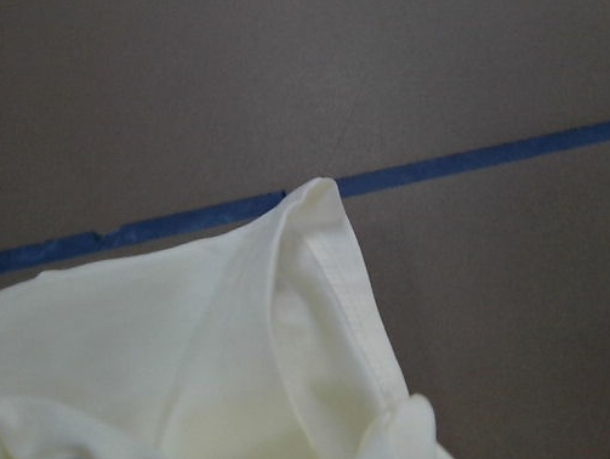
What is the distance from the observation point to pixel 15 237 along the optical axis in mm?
225

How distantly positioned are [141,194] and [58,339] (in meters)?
0.07

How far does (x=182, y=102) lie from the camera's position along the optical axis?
0.866ft

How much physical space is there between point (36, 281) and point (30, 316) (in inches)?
0.52

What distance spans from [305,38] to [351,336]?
0.548 ft

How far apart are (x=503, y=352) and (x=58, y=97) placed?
0.739 ft

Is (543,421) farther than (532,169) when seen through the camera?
No

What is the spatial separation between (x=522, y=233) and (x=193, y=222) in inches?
5.32

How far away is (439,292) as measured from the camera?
0.22 metres

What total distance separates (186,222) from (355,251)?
72 millimetres

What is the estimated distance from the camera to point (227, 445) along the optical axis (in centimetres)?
18.3

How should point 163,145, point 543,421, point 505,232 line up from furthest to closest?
point 163,145
point 505,232
point 543,421

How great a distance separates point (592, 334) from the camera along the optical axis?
209mm

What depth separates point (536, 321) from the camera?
21.1cm

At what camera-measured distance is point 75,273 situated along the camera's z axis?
204 mm

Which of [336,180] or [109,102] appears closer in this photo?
[336,180]

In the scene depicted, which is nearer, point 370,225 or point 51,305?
point 51,305

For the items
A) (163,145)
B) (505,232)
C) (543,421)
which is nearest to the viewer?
(543,421)

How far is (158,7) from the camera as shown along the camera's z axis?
0.30 metres

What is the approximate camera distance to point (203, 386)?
190 millimetres

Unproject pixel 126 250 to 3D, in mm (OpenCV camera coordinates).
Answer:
(-70, 8, 223)

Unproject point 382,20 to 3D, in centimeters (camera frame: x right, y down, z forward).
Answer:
(4.1, -11.1, 29.5)

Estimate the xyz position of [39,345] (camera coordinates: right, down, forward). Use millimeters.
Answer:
(-93, 41, 199)
